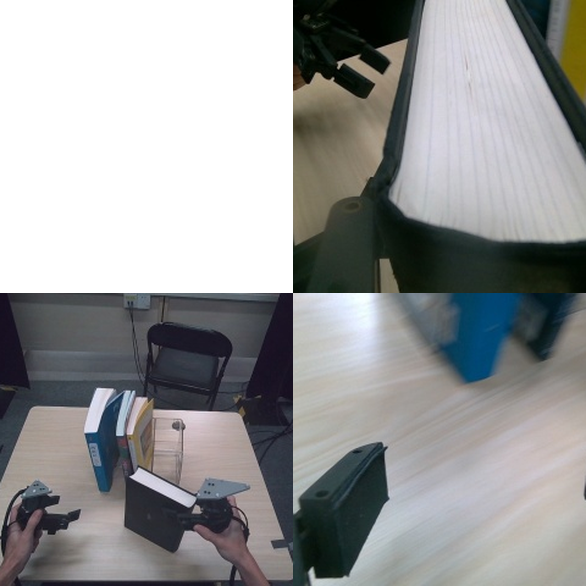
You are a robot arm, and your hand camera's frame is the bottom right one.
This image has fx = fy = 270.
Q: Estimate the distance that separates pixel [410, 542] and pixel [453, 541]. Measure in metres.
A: It's about 0.024 metres.
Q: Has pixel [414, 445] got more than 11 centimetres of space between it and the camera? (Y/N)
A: Y.
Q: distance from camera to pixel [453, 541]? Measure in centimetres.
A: I'd estimate 15.0 centimetres.
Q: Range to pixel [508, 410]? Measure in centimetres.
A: 20.7 centimetres.
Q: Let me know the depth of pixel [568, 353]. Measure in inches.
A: 10.2 inches.
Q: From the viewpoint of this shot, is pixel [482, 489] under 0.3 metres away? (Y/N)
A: Y.
